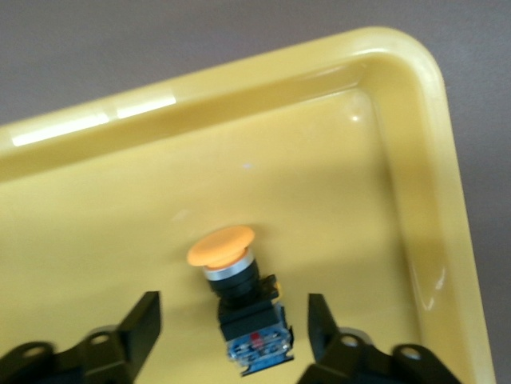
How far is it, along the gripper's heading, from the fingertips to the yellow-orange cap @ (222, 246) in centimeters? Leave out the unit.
0.8
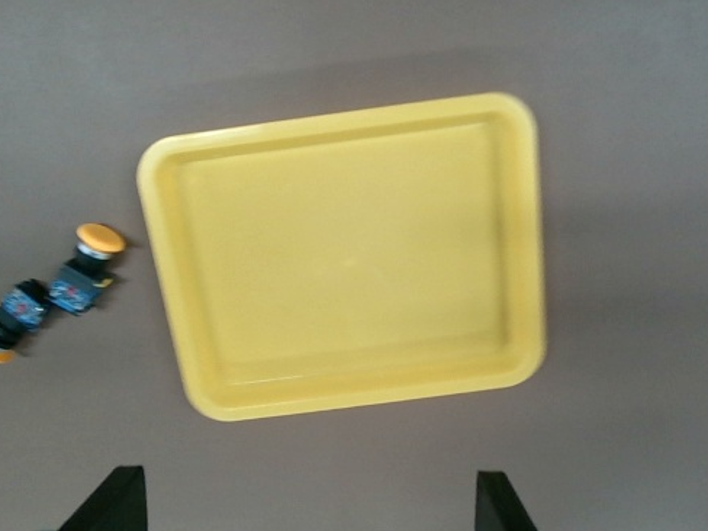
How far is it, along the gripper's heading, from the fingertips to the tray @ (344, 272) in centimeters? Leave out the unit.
36.2
